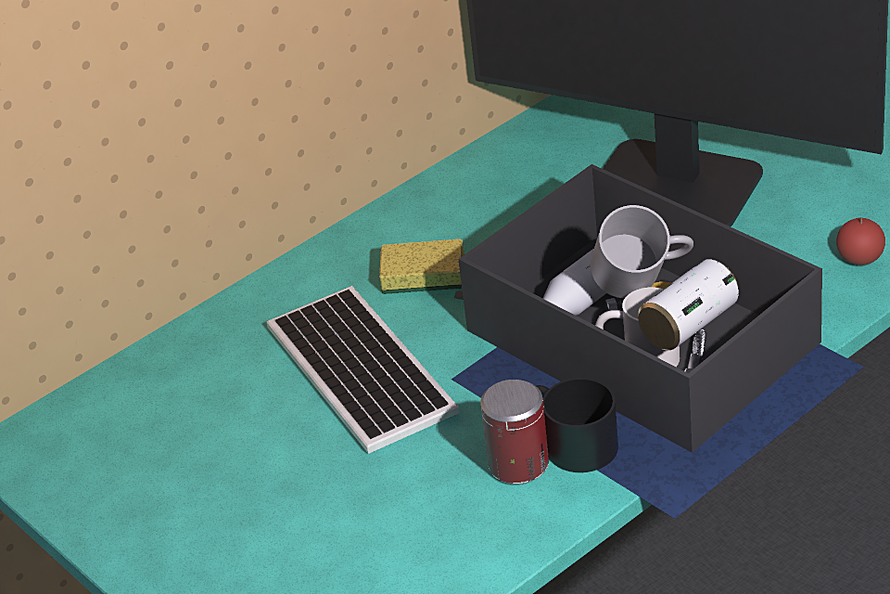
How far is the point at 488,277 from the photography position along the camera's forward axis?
8.586 ft

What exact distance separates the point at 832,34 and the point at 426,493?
0.788 m

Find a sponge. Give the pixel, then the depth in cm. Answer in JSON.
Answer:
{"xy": [420, 266], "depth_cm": 278.7}

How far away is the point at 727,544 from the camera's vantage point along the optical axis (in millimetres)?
3517

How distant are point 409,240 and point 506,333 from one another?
0.296 meters

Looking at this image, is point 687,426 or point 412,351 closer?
point 687,426

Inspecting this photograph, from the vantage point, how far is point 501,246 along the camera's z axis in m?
2.690

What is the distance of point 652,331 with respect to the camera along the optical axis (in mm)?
2509

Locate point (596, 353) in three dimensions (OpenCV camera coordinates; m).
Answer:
(0.186, 0.069, 2.530)

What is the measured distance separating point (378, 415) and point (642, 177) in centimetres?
59.5

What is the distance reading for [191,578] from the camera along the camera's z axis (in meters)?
2.417

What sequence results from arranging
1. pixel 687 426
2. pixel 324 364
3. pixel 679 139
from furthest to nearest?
pixel 679 139
pixel 324 364
pixel 687 426

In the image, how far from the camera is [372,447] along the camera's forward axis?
2548mm

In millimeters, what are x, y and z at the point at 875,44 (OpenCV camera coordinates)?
(548, -322, 2620)

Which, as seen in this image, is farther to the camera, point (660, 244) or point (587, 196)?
point (587, 196)

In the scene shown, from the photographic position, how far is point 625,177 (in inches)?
115.52

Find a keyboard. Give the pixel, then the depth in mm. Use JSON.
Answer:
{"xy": [362, 368], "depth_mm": 2655}

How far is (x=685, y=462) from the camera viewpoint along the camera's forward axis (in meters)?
2.482

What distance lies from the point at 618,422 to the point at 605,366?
0.247 feet
